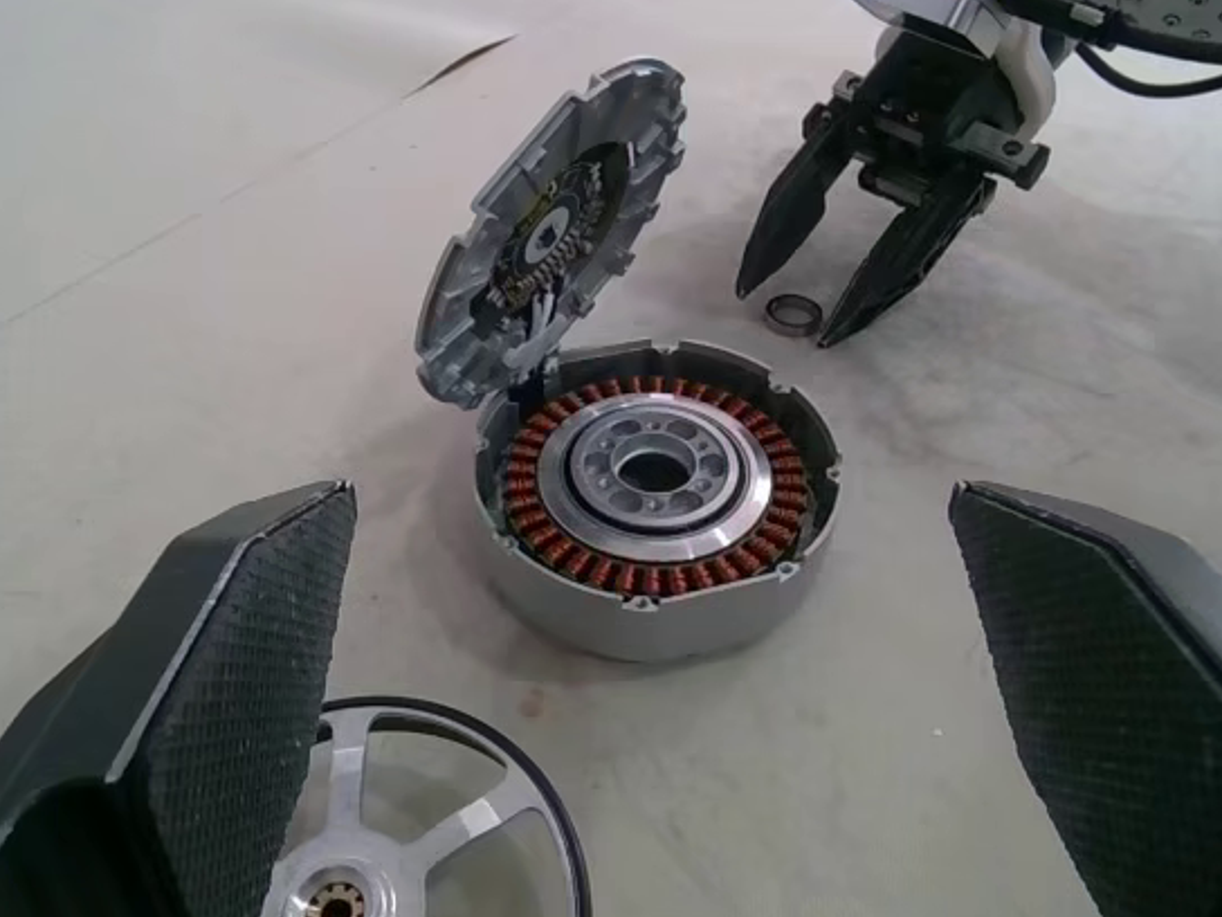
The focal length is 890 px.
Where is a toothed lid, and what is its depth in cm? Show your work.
Pixel: (562, 214)
Endpoints: (420, 381), (681, 84)
Size in pixels = √((681 - 420)² + (381 - 84)²) = 395 px
Real size ≈ 8.8 cm
Distance from the camera = focal length · real size / size in pixels = 890 · 8.8 / 395 = 19.8 cm
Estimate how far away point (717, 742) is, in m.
0.201
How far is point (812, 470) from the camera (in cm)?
23.9
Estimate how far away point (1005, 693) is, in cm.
9.2
